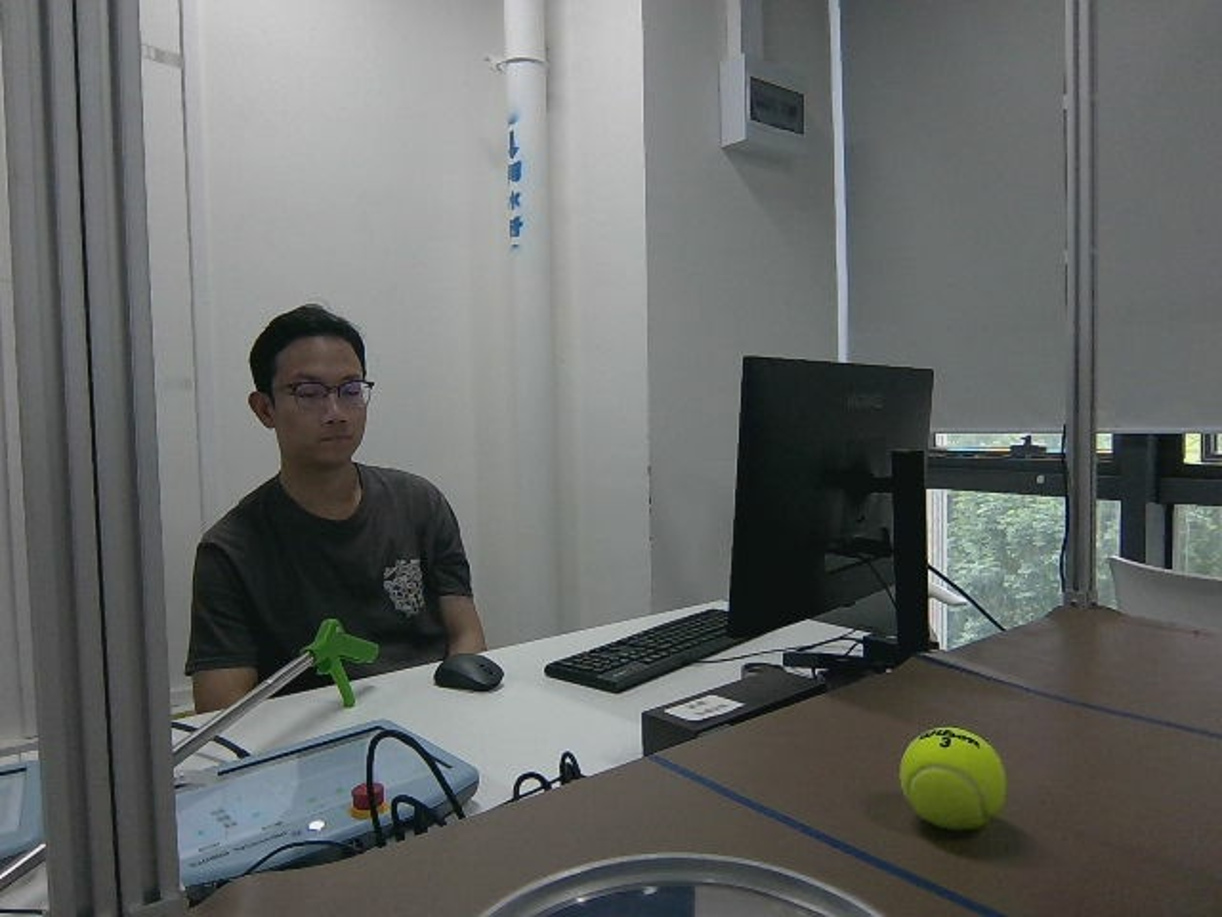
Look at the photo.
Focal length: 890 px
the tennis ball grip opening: 6.8 cm
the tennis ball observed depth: 59.4 cm
